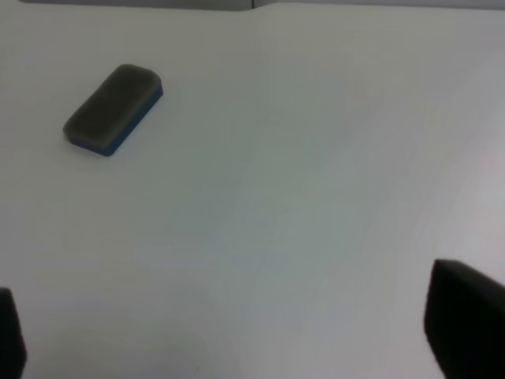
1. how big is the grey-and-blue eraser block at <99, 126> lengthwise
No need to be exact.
From one end to the other, the grey-and-blue eraser block at <99, 126> is roughly 112 mm.
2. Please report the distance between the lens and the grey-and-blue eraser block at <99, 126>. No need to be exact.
The range from the camera to the grey-and-blue eraser block at <99, 126> is 482 mm.
